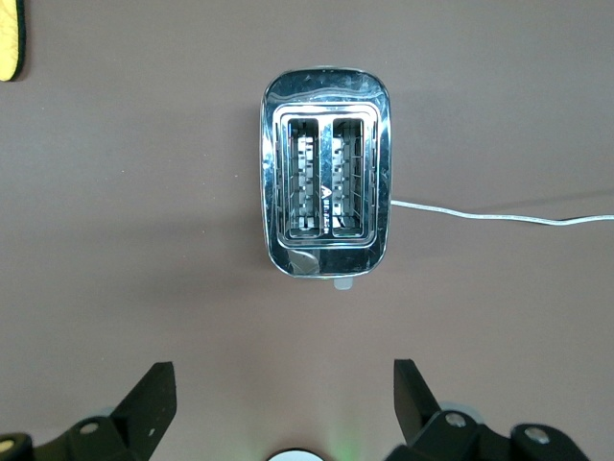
Prompt: From where the camera sits, does the toaster at pixel [325, 212] lie nearer than the spot at pixel [227, 146]?
Response: yes

Prompt: Can you tell me which is farther away, the spot at pixel [334, 87] or the spot at pixel [281, 52]?
Response: the spot at pixel [281, 52]

Prompt: Range to the spot at pixel [192, 267] (mm)?
Response: approximately 643 millimeters

